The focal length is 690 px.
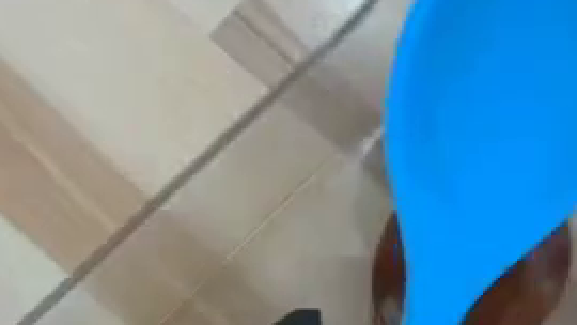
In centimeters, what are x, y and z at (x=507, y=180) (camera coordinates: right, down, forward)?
(5.3, 0.4, 16.1)

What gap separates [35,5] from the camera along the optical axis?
0.257 meters

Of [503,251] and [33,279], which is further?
[33,279]

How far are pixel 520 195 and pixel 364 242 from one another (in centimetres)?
8.1

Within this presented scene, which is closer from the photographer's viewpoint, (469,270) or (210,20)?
(469,270)

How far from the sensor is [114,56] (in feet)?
0.827

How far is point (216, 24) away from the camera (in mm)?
252

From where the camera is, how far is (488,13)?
15.5 cm

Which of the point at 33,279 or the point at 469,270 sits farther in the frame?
the point at 33,279

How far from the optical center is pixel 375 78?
9.64 inches

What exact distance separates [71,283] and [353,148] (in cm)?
10.4

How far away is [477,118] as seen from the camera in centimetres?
16.0

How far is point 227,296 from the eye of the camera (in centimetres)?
23.5

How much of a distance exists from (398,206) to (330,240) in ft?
0.246

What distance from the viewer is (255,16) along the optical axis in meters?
0.251

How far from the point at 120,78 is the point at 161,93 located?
15 millimetres

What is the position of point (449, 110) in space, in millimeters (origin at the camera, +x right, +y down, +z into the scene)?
(38, -12, 160)

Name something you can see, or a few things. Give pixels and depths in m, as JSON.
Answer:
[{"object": "blue spoon", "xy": [516, 48], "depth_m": 0.156}]
